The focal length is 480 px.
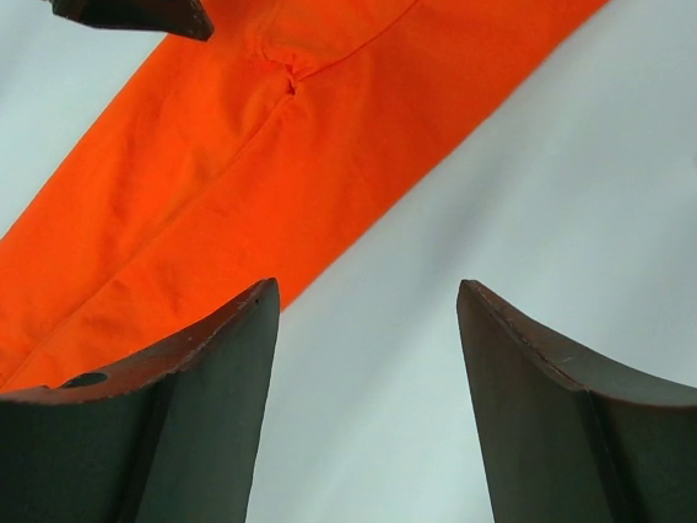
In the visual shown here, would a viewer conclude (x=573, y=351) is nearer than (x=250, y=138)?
Yes

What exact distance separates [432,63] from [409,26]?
33mm

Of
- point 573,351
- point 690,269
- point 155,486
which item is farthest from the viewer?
point 690,269

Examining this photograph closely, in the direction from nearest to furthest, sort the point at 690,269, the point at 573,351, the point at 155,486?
the point at 155,486
the point at 573,351
the point at 690,269

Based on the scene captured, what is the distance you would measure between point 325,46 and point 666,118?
25.8 cm

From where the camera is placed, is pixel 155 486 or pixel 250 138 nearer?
pixel 155 486

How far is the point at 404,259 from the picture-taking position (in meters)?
0.365

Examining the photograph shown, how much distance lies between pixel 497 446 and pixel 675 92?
33.8 centimetres

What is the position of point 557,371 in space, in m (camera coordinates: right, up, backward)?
(0.035, -0.018, -0.077)

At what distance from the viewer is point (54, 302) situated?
417mm

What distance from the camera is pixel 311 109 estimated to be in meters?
0.365

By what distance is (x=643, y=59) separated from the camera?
32.6 cm

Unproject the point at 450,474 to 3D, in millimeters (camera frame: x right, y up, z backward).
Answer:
(80, -164, -365)

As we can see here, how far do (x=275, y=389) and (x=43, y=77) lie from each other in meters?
0.334

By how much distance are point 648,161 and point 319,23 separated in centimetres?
26.7

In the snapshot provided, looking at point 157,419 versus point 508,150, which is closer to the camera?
point 157,419

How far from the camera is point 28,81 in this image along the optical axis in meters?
0.418

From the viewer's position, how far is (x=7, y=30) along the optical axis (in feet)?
1.376

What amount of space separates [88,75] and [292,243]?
0.757ft

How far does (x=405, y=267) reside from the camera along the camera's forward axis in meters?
0.365

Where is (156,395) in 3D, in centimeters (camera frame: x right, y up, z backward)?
(-2.6, -1.8, -6.6)

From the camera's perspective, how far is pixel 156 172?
0.392 metres

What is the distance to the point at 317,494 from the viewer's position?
385 millimetres
